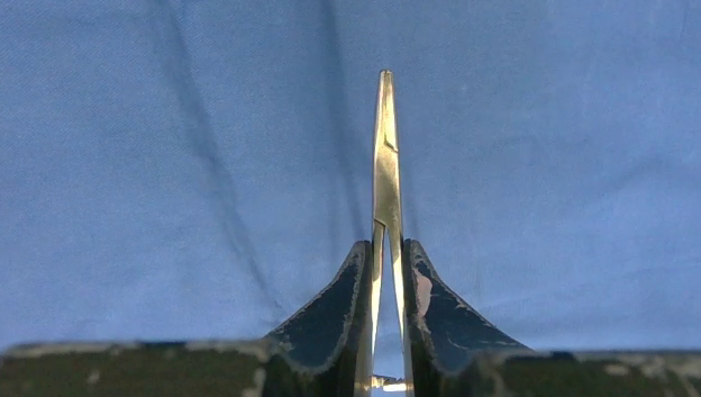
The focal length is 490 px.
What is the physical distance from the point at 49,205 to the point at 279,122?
81mm

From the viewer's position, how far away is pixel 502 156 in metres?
0.180

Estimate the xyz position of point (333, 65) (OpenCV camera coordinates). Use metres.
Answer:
(-0.005, -0.043, 0.157)

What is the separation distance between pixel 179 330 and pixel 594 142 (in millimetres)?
181

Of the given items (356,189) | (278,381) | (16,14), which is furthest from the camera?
(356,189)

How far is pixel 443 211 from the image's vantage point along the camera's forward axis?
18.9cm

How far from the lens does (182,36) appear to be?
0.149 m

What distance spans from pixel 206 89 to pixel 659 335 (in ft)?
0.818

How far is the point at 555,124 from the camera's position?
176 mm

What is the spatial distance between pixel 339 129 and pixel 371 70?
0.076 ft

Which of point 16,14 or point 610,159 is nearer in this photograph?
point 16,14

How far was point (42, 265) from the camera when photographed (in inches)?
7.12

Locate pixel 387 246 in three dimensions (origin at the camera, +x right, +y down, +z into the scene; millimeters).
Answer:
(11, 14, 145)

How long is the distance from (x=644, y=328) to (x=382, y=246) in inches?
7.09

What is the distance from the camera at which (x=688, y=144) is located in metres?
0.187

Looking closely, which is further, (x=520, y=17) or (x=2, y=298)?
(x=2, y=298)

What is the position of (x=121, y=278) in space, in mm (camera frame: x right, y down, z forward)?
(-84, 29, 187)

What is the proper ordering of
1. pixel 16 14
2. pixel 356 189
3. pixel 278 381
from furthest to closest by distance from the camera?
pixel 356 189
pixel 16 14
pixel 278 381

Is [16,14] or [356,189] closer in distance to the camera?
[16,14]

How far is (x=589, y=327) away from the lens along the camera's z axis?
232mm

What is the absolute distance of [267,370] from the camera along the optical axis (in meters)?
0.033

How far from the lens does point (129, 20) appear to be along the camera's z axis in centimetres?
14.5

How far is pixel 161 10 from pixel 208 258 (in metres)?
0.088
